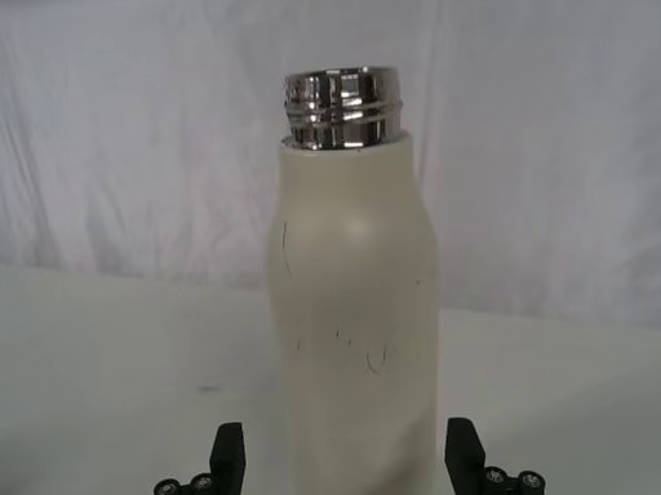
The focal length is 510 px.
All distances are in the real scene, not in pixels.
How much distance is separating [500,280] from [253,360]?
10.16 inches

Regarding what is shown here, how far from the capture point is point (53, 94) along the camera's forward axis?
1.984 feet

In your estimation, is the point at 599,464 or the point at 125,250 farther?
the point at 125,250

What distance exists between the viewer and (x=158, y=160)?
58.8 centimetres

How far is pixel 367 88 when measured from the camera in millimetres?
152

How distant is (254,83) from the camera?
514 mm

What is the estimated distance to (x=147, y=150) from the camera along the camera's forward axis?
588 millimetres

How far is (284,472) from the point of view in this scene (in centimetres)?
30.1

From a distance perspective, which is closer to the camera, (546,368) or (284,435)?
(284,435)

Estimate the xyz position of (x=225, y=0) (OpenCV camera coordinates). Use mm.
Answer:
(-102, -238, 499)

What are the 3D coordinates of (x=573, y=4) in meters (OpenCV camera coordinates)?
(0.190, -0.190, 0.406)

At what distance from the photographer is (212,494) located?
0.459ft

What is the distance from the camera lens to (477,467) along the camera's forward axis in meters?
0.148

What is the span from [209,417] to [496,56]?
0.369 m

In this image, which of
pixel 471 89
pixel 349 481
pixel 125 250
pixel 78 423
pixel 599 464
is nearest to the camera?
pixel 349 481

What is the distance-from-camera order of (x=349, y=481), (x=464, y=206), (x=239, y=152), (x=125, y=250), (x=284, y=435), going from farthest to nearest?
(x=125, y=250)
(x=239, y=152)
(x=464, y=206)
(x=284, y=435)
(x=349, y=481)

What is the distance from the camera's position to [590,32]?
16.11 inches

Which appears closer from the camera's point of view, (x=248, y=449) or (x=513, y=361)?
(x=248, y=449)

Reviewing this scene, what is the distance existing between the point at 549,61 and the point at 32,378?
0.502 meters

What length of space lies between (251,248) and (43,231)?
1.055 ft

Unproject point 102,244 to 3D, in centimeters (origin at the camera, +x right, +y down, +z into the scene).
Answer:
(-30.1, -0.4, 66.6)

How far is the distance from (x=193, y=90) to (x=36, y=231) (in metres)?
0.337

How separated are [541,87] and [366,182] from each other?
13.52 inches
